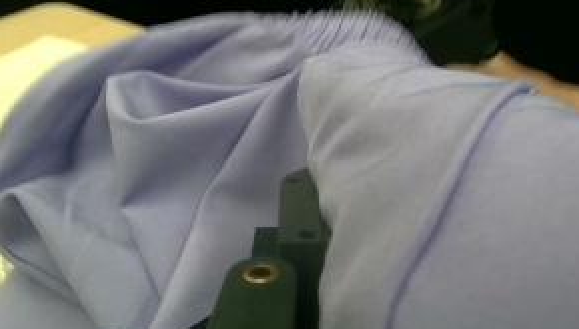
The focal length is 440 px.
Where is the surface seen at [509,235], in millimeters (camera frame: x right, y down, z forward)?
(30, 10, 58)

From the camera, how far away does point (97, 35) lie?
1.594ft

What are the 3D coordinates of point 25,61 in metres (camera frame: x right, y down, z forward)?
(-0.252, -0.098, 0.418)

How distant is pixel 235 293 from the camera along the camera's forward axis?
0.07 m

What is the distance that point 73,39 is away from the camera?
1.538 ft

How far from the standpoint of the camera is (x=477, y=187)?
0.06m

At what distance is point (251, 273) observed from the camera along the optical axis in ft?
0.25

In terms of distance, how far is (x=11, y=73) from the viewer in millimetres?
400

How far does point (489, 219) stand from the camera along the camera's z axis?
60 millimetres

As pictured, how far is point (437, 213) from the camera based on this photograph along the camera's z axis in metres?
0.06

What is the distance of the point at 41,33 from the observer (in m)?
0.48
